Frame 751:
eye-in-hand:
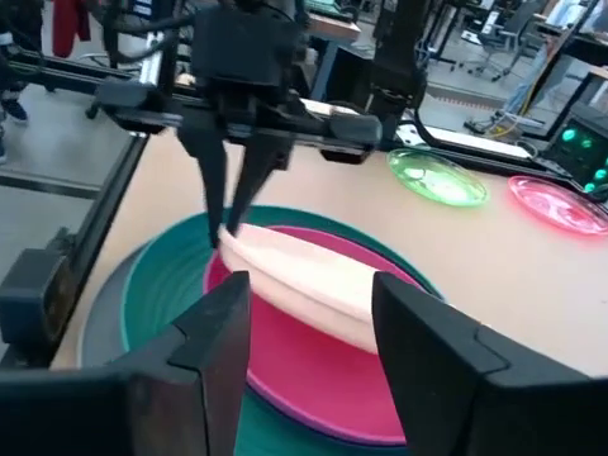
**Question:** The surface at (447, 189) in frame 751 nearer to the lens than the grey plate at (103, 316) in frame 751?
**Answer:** no

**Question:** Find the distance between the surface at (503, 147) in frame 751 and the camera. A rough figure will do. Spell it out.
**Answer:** eighty-four centimetres

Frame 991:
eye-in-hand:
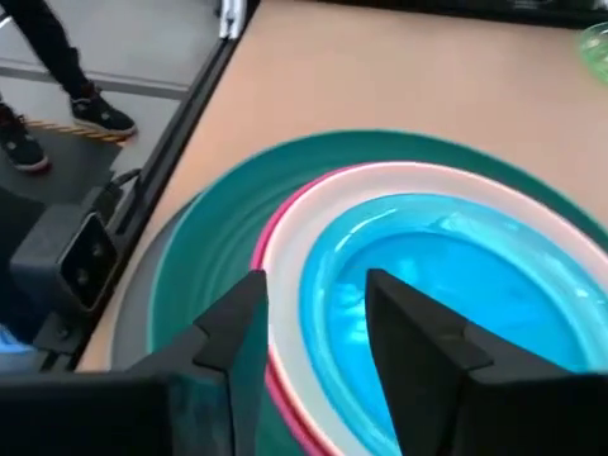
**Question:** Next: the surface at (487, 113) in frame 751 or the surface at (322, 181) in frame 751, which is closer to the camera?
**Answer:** the surface at (322, 181) in frame 751

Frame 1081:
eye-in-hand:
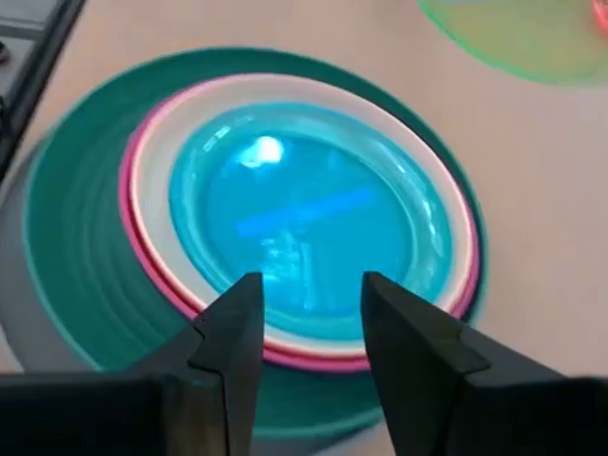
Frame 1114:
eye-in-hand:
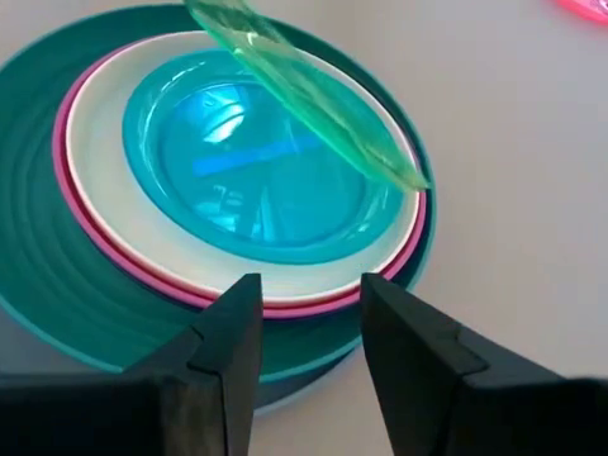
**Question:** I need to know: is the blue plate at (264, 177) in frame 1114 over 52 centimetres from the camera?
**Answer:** no

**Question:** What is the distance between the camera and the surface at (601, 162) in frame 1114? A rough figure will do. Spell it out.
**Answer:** thirty-six centimetres

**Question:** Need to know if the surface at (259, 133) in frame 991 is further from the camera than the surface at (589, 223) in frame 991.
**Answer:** yes

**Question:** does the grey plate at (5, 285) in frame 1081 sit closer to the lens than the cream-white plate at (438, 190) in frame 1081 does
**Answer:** yes

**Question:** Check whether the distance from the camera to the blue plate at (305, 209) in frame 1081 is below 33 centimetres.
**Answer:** yes

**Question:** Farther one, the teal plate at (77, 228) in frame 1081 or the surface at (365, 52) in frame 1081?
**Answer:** the surface at (365, 52) in frame 1081

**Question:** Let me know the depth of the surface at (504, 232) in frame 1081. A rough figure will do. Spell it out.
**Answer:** thirty centimetres

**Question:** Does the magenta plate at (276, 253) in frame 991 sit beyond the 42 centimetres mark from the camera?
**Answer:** no

